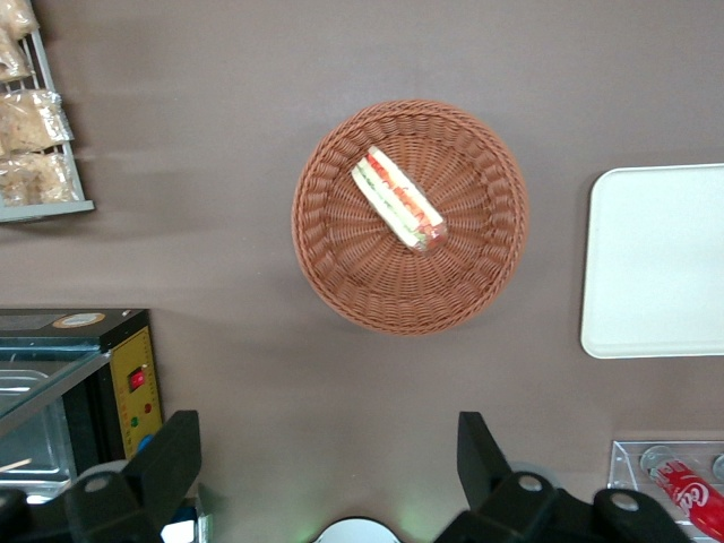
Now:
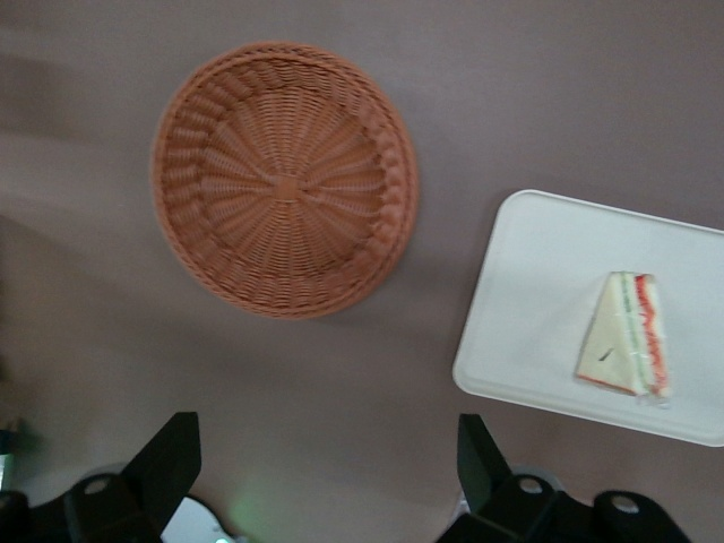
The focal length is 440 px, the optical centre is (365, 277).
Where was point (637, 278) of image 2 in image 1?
out of view
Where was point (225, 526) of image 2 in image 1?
[401, 538]
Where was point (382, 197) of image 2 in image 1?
[489, 208]
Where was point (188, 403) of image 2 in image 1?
[345, 433]
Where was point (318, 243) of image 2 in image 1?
[441, 261]
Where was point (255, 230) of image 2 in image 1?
[383, 264]
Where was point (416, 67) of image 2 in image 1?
[493, 92]
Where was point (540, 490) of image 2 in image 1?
on the gripper
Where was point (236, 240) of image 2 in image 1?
[369, 276]
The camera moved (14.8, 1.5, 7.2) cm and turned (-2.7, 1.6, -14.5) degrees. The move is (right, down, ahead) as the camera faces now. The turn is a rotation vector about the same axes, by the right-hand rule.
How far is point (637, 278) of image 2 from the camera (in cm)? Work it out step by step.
In image 1: out of view, so can't triangulate
Depth ≈ 51.6 cm
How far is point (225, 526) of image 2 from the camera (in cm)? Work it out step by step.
In image 1: (401, 538)
Lens distortion: small
With the camera's turn undone = (401, 538) rotated by (2.7, -1.6, 14.5) degrees = (326, 510)
Parallax in x = 326 - 225 = 101 px
Pixels from centre = 326 - 365 = -39 px
Depth = (focal length × move right - pixels from centre × move ahead) / parallax = (440 × 14.8 - (-39) × 7.2) / 101 = (6512 - (-280.8)) / 101 = 6792.8 / 101 = 67.3 cm
